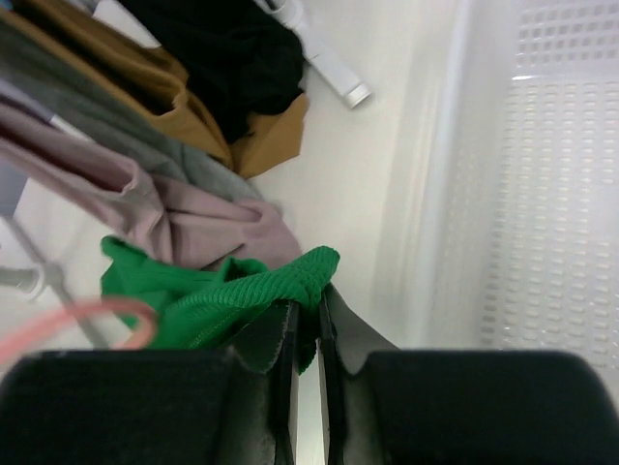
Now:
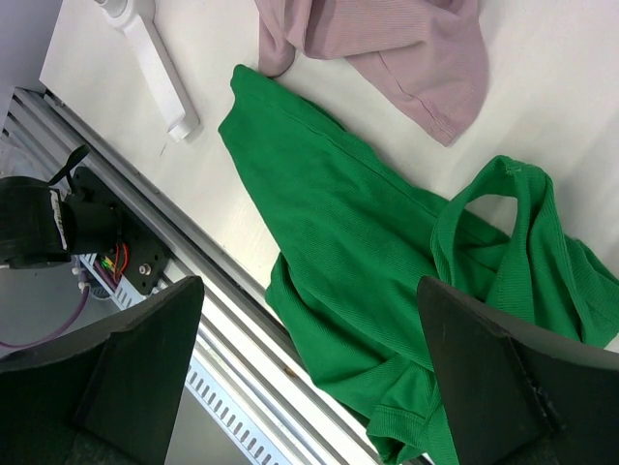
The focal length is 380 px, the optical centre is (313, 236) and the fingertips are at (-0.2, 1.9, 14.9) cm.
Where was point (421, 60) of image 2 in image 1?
[248, 254]
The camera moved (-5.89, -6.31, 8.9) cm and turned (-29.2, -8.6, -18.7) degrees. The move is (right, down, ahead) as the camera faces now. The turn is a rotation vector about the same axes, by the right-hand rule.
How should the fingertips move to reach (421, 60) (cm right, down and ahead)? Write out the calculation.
Match in image 1: (248, 254)
Lens distortion: small
With the camera's turn undone = (248, 254) rotated by (29.2, 8.6, 18.7) degrees = (333, 36)
Disparity in x = 333 - 421 = -88 px
Pixels from centre = 333 - 313 = 20 px
Depth = (focal length * move right - pixels from centre * move ahead) / disparity = (380 * (-5.89) - 20 * 8.9) / (-88) = (-2238.2 - 178) / (-88) = -2416.2 / (-88) = 27.5 cm
Right of the camera ~ 7.9 cm
Down from the camera ~ -12.9 cm
From the fingertips = (right, down, depth) - fingertips = (7.9, -12.9, 27.5) - (-0.2, 1.9, 14.9) = (8.1, -14.8, 12.6) cm
Between the fingers? no
